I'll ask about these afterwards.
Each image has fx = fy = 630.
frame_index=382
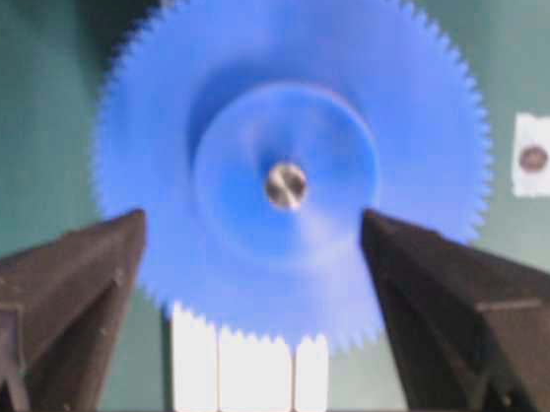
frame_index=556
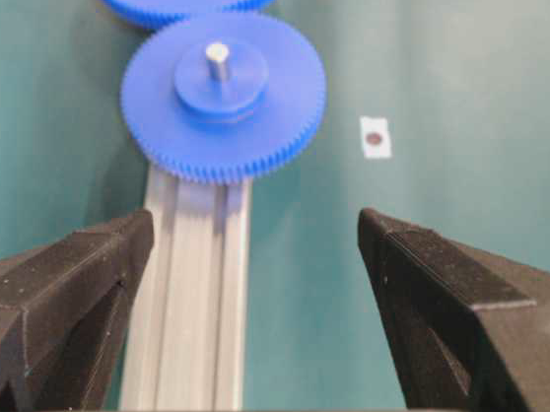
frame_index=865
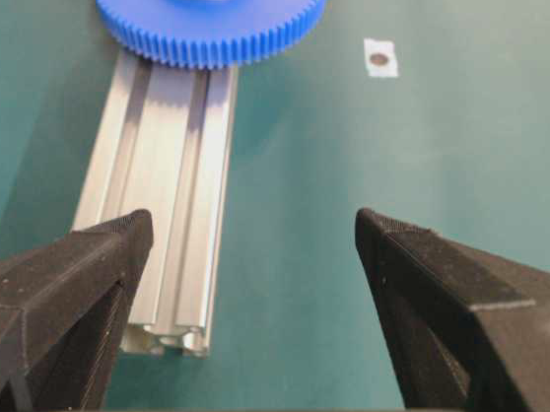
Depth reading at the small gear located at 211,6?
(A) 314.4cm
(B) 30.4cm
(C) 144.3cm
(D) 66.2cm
B
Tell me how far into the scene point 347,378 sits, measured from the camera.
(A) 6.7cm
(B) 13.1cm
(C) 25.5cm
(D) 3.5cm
C
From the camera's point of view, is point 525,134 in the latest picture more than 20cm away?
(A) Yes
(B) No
A
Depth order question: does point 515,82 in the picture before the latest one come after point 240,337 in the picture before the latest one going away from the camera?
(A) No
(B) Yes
B
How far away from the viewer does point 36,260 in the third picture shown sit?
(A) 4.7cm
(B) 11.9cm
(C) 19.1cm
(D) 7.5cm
B
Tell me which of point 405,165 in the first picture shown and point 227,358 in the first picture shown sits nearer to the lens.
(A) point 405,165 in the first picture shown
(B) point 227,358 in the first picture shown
A
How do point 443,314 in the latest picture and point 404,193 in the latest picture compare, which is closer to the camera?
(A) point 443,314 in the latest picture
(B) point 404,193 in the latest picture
A
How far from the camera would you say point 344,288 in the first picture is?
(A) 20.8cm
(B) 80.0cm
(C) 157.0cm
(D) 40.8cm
A
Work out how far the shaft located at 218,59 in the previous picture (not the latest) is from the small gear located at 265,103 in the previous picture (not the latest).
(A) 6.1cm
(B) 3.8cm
B
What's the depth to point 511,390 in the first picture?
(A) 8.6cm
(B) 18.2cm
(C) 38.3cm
A
